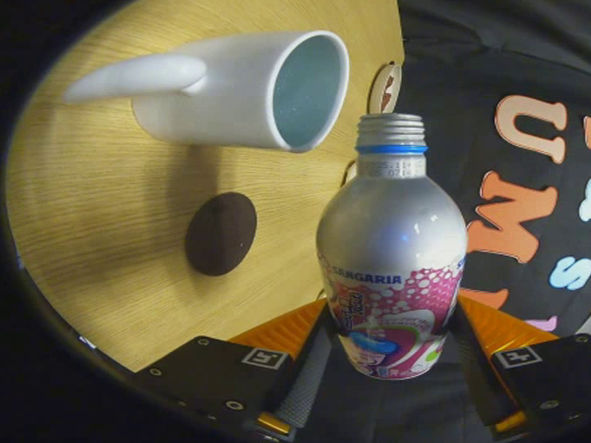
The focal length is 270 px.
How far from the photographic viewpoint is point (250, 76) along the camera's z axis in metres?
0.090

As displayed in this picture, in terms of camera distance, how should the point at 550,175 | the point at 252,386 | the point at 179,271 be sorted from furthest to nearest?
the point at 550,175 → the point at 179,271 → the point at 252,386

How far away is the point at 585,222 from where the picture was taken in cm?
52.3

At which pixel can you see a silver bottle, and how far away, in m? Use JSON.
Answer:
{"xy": [391, 244], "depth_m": 0.085}

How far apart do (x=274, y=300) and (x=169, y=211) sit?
0.321 m

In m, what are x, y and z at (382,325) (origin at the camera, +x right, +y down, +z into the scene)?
(0.033, 0.050, 0.099)

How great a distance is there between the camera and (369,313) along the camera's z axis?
0.099 metres

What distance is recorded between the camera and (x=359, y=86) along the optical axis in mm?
432

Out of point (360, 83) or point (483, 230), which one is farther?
point (483, 230)

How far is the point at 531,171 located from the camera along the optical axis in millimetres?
600

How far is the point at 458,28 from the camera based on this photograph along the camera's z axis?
48.3 centimetres

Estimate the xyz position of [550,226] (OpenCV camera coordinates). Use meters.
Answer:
(0.834, 0.035, 0.600)

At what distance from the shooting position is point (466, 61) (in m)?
0.582

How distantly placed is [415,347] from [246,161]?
0.239 metres

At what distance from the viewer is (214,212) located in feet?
0.839

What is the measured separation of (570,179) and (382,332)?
0.979m

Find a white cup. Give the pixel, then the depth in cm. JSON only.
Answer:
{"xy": [239, 92], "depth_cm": 9.5}

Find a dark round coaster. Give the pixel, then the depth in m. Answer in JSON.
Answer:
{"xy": [221, 233], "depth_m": 0.277}

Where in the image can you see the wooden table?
[99,178]

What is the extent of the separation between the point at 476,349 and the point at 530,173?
2.923 ft
